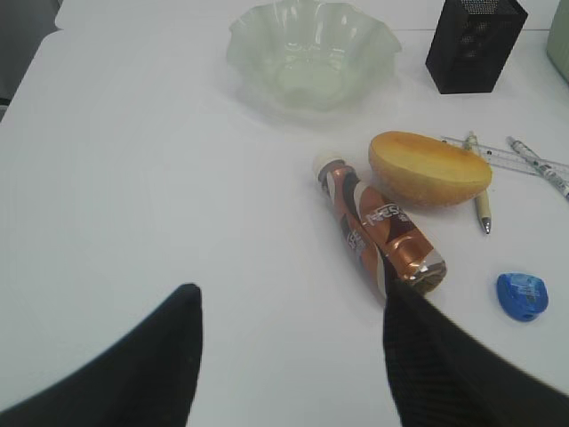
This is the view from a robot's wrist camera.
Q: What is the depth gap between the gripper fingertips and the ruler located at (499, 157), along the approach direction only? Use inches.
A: ~14.8 in.
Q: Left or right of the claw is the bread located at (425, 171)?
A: Right.
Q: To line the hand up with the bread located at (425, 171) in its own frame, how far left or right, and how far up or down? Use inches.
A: 5.0 in right, 2.0 in down.
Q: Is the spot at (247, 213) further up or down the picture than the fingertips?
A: Up.
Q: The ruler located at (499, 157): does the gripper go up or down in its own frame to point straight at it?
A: Down.
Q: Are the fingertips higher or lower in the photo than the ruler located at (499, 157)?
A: Lower.
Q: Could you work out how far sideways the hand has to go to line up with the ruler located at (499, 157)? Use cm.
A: 23.4 cm right.
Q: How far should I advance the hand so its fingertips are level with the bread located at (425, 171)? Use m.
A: ~0.295 m.
